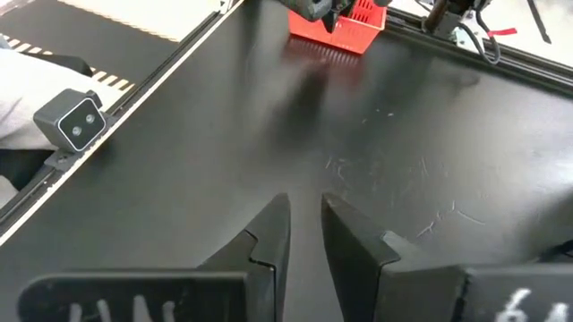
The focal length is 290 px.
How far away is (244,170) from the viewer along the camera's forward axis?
0.316 metres

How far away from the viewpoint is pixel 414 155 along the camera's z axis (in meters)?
0.368

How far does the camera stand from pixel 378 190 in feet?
1.077

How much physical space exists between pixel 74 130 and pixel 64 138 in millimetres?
12

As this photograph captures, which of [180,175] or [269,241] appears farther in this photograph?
[180,175]

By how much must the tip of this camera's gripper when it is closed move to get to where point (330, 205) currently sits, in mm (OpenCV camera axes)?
(4, -5, -15)

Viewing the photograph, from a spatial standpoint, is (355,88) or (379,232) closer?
(379,232)

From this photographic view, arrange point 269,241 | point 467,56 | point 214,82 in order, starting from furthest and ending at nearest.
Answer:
point 467,56 > point 214,82 > point 269,241

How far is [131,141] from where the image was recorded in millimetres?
314

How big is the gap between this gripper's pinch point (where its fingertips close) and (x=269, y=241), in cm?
4.3

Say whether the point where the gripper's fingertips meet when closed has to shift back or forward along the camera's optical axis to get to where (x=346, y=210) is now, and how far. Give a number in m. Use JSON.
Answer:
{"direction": "back", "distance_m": 0.020}

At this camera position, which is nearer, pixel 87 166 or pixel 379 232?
pixel 379 232

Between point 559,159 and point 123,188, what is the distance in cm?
55.5

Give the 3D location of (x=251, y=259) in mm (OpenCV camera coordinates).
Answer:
(-8, 21, 61)

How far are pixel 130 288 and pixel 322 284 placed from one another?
250 millimetres

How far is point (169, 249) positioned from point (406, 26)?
1.747 feet

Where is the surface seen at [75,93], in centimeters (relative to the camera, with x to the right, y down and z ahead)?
(-20.1, -6.5, 27.5)

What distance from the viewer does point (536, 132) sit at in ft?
1.417

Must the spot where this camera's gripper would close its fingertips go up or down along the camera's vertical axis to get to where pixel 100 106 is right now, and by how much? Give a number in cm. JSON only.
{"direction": "up", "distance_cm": 7.6}

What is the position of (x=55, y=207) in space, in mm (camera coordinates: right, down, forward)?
(-210, 42, 262)

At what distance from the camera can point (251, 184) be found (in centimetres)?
30.8

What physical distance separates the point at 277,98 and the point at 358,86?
0.129m

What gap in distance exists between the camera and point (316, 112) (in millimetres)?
385

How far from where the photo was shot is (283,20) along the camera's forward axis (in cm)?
50.6

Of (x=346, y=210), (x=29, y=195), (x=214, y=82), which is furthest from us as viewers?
(x=214, y=82)

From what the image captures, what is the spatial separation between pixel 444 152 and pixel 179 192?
0.328 m

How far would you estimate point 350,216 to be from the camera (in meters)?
0.084
